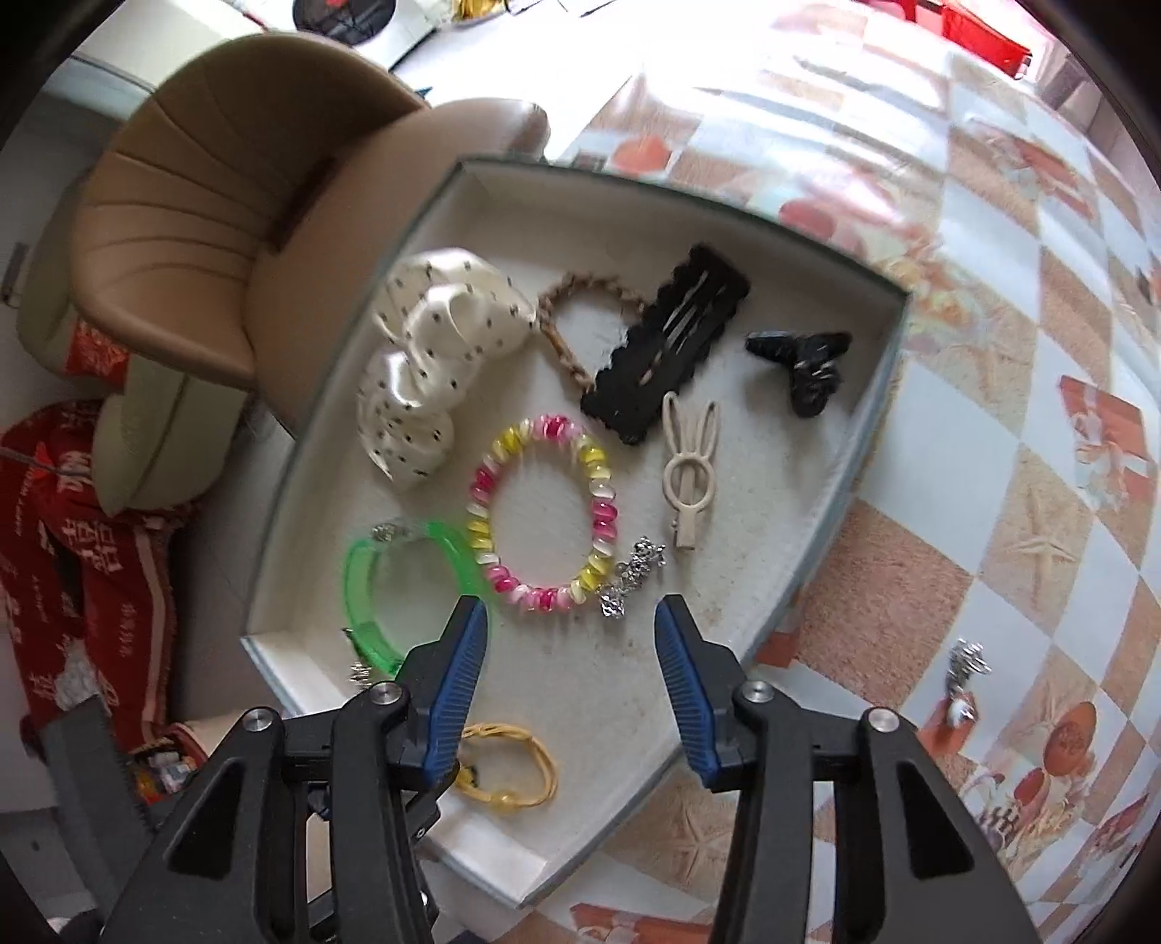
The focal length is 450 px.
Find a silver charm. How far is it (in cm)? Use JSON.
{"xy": [646, 555], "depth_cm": 16.0}
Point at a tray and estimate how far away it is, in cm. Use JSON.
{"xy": [578, 680], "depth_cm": 16.6}
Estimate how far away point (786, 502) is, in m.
0.146
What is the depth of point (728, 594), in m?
0.151
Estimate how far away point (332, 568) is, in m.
0.214
